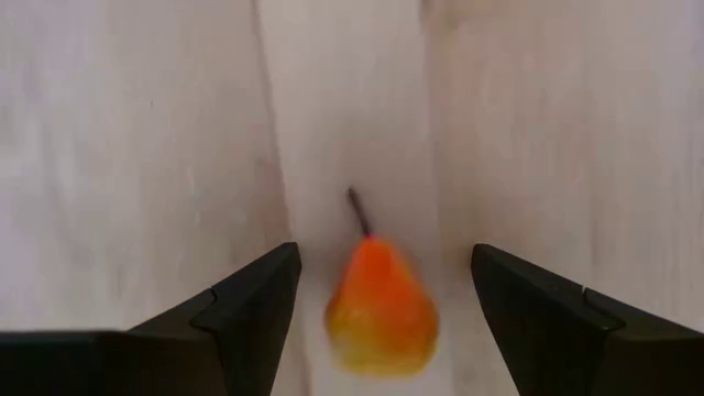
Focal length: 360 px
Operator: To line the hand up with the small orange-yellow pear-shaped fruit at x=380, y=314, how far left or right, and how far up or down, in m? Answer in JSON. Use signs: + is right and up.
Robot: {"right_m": -0.003, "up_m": -0.004}
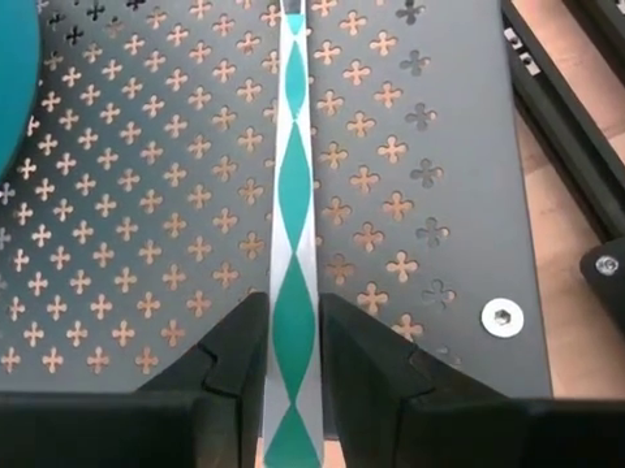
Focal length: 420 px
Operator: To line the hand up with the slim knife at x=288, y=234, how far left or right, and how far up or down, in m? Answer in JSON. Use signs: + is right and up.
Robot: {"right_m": -0.003, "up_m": 0.016}
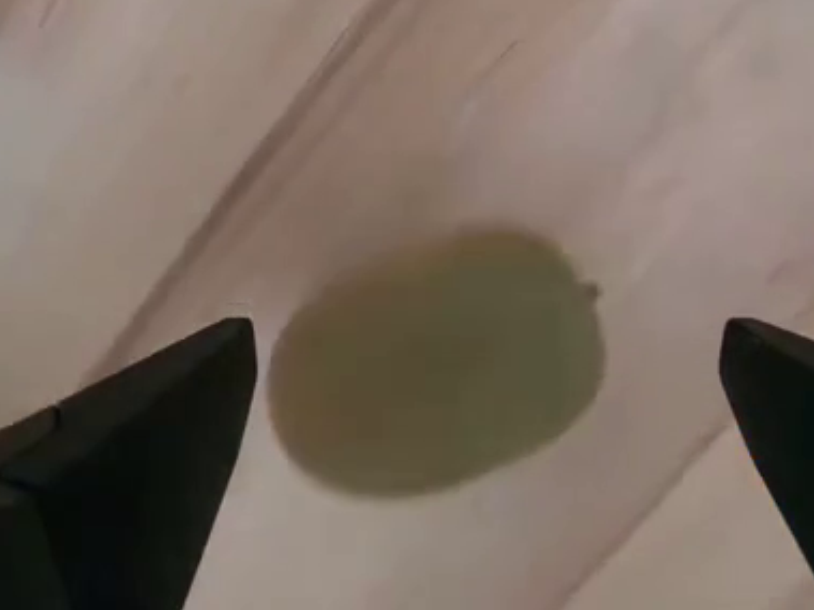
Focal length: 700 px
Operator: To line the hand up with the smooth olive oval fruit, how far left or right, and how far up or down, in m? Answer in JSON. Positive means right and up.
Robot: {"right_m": -0.009, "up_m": -0.035}
